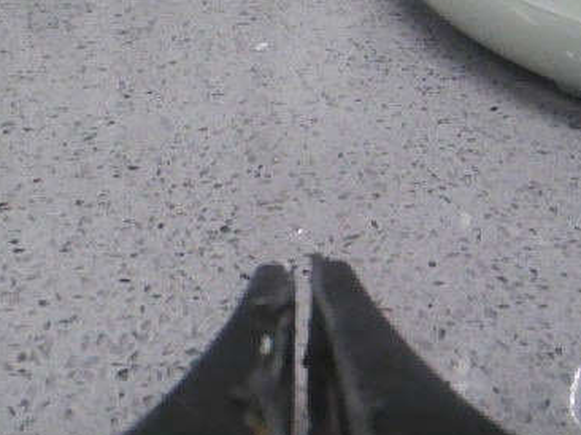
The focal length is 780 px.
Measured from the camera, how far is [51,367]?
165mm

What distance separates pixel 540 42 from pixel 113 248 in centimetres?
13.7

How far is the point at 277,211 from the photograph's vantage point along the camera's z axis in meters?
0.207

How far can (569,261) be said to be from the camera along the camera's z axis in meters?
0.200

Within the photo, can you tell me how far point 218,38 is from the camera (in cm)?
27.4

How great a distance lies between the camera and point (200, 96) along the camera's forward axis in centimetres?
24.5

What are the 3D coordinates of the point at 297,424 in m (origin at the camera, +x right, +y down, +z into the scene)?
(0.001, 0.028, 0.112)

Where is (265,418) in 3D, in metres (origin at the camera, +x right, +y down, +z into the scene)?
(-0.002, 0.018, 0.074)

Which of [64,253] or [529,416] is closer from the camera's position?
[529,416]

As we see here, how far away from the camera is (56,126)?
227mm

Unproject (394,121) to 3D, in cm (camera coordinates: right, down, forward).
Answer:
(3.3, -3.0, 24.3)

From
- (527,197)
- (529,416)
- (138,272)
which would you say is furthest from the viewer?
(527,197)

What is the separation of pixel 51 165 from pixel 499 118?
138 mm

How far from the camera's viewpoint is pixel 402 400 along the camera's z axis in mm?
77

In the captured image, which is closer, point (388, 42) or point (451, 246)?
point (451, 246)

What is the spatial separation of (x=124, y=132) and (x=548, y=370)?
0.131 meters

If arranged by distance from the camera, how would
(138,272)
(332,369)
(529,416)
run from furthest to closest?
(138,272)
(529,416)
(332,369)

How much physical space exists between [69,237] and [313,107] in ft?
0.293

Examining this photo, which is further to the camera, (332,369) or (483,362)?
(483,362)

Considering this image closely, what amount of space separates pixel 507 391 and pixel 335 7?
0.593 feet

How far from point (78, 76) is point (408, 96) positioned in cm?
10.7

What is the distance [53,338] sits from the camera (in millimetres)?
171

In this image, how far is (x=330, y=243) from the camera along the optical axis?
0.652ft
